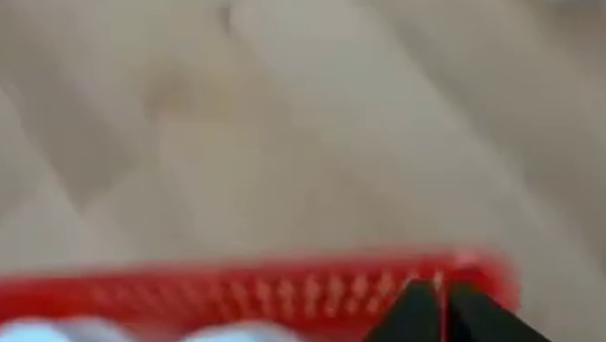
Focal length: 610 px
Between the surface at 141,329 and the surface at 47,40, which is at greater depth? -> The surface at 47,40.
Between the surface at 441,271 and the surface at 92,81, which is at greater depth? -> The surface at 92,81.
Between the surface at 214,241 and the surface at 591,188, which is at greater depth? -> The surface at 214,241.
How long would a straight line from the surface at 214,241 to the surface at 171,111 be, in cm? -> Around 5.5 cm.
